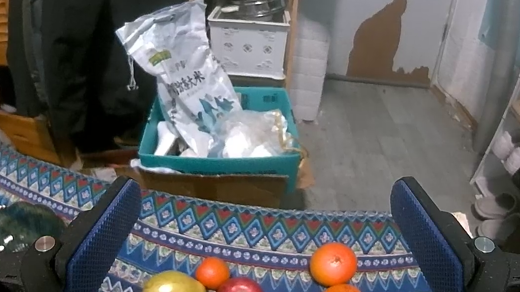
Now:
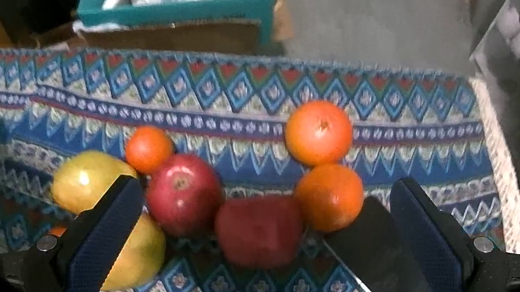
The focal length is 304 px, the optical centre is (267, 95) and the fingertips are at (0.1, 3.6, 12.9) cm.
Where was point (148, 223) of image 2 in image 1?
out of view
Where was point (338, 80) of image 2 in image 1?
[348, 226]
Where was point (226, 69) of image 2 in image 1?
[267, 219]
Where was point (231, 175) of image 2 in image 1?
out of view
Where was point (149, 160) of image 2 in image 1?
[215, 279]
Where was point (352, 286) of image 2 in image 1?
out of view
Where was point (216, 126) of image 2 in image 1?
[259, 259]
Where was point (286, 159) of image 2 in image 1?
[310, 281]
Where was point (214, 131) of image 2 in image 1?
[258, 262]
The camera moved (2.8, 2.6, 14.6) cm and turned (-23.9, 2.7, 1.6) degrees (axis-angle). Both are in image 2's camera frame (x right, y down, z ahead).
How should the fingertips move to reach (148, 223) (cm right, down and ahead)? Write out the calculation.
In image 1: out of view, so can't triangulate
Depth ≈ 21.0 cm
Right of the camera ≈ -9.3 cm
Down from the camera ≈ 10.1 cm
Offset = (right, down, depth) − fingertips = (-9.3, 10.1, 21.0) − (0.1, 3.6, 12.9) = (-9.4, 6.5, 8.1) cm
Between the fingers? no
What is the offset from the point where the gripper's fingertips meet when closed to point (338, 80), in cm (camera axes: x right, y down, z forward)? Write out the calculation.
In image 1: (348, 226)
Lens distortion: too large to triangulate
Depth ≈ 34.9 cm
Right of the camera ≈ 8.3 cm
Down from the camera ≈ -1.8 cm
Offset = (right, down, depth) − fingertips = (8.3, -1.8, 34.9) − (0.1, 3.6, 12.9) = (8.2, -5.4, 22.0) cm
Between the fingers? no
